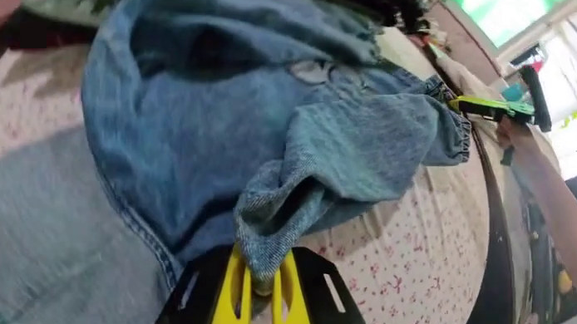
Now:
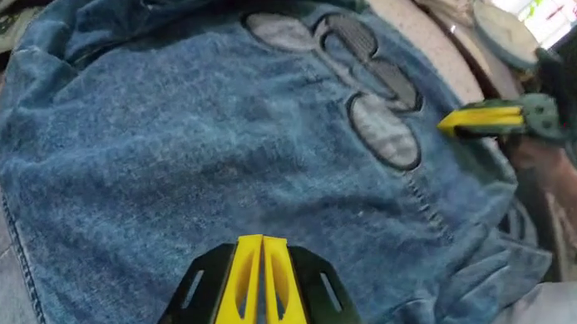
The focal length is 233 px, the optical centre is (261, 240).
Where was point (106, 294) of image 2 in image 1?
out of view
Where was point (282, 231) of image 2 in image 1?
hidden
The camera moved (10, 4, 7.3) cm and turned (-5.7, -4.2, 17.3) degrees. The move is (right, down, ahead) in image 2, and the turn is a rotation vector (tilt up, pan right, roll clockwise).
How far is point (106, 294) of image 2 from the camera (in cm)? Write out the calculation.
Same point in image 1: out of view, so can't triangulate
Depth ≈ 16.1 cm
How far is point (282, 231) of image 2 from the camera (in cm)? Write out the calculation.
Same point in image 1: hidden, so can't triangulate
Depth ≈ 19.2 cm
